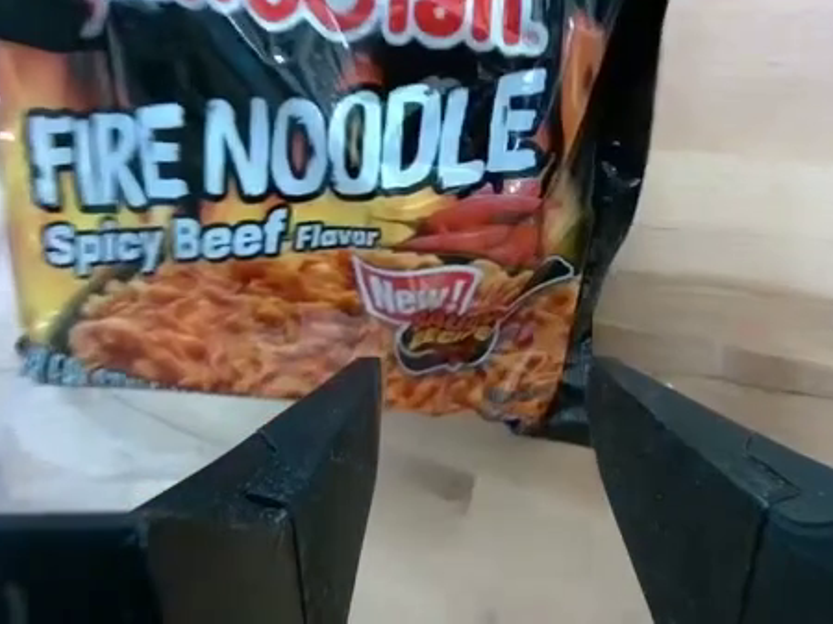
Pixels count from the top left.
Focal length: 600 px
Give me the in-plane correction for aiming the gripper at the packet. Answer in a sentence.
Translate 33 millimetres to the left and 36 millimetres up.
how far forward must the claw go to be level with the packet
Answer in a sentence.
It's 17 millimetres.
